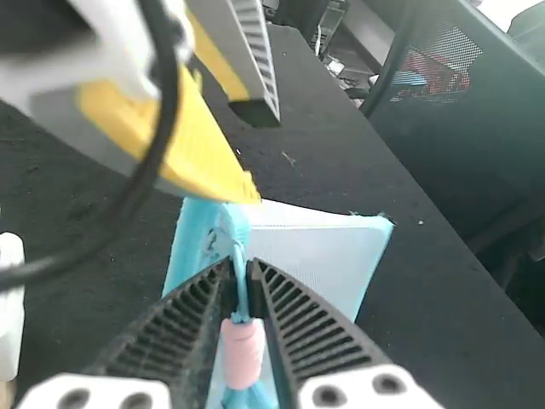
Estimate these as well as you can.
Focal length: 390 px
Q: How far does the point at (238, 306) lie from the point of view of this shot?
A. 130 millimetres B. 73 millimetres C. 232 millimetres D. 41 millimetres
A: A.
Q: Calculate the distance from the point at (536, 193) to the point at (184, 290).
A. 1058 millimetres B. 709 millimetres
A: B.
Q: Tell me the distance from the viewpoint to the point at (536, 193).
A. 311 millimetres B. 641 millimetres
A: B.
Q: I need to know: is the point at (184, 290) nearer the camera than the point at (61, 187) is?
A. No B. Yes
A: B.
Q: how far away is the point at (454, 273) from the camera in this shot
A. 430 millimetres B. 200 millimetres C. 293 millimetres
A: A.
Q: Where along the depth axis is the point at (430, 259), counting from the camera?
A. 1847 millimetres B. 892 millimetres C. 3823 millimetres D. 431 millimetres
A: D.
